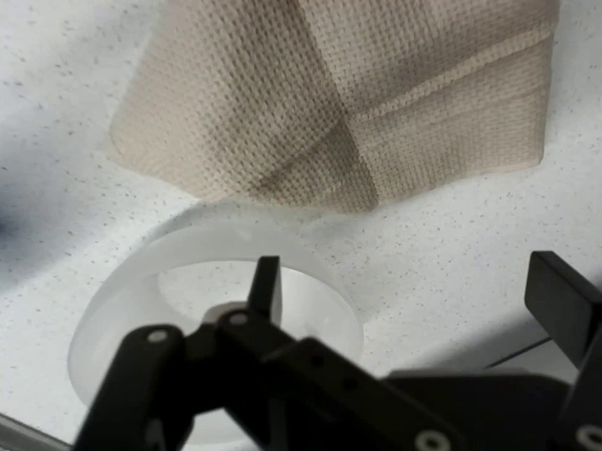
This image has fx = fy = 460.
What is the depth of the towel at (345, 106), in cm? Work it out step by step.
True span: about 29.8 cm
Endpoints: (118, 106), (547, 106)
Span in the image = 547 - 118 = 429 px
Distance from the camera = focal length * true span / span in the image = 460 * 29.8 / 429 = 32.0 cm
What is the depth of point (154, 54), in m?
0.271
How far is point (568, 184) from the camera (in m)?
0.405
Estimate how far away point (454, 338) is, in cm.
50.9
